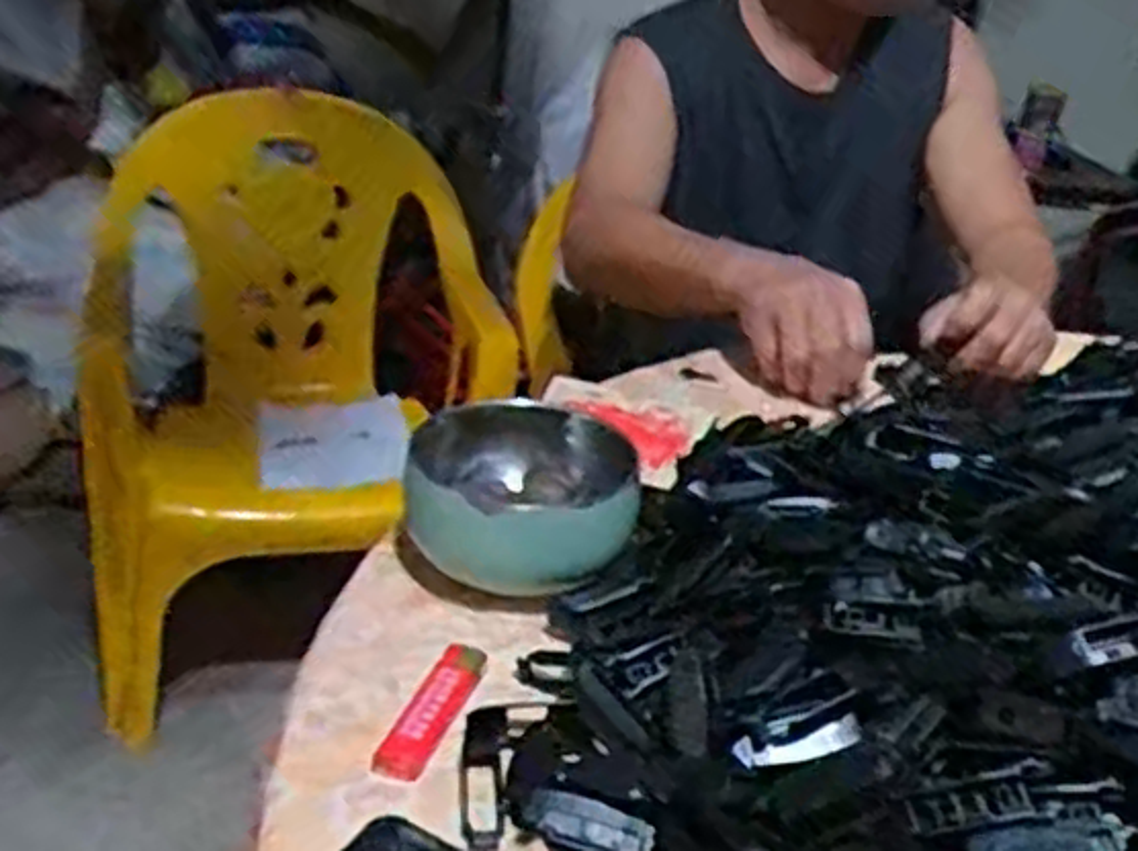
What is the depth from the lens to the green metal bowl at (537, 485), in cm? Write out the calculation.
Edges: (404, 497), (642, 497)
True size across the line of sight: about 12.2 cm
Size in the image = 642 - 404 = 238 px
Focal length: about 1150 px
Distance from the camera = focal length * true size / size in the image = 1150 * 12.2 / 238 = 58.9 cm
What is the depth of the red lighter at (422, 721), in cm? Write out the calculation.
Edges: (471, 646), (387, 778)
True size across the line of sight: about 6.7 cm
Size in the image = sqrt((471 - 387)^2 + (778 - 646)^2) = 156 px
Distance from the camera = focal length * true size / size in the image = 1150 * 6.7 / 156 = 49.4 cm
